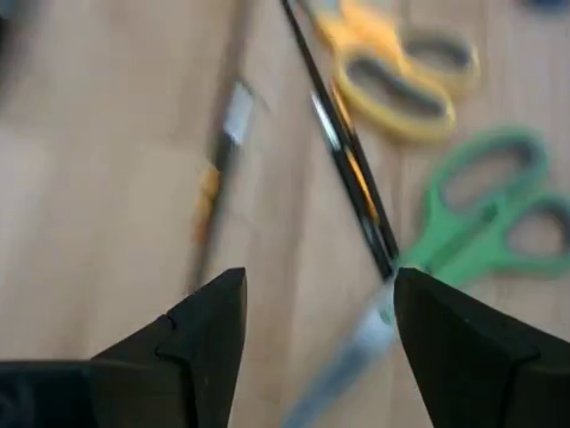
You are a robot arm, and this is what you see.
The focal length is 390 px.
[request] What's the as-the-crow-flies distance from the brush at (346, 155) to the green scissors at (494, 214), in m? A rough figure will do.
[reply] About 0.08 metres.
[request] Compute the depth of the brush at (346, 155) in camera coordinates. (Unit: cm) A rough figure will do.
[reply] About 20 centimetres.
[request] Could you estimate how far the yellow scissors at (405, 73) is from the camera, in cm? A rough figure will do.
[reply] About 21 centimetres.
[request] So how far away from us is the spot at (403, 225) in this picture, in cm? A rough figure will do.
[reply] About 19 centimetres.
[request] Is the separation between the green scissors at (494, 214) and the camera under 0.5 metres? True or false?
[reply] True.
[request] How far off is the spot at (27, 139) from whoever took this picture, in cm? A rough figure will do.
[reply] About 20 centimetres.
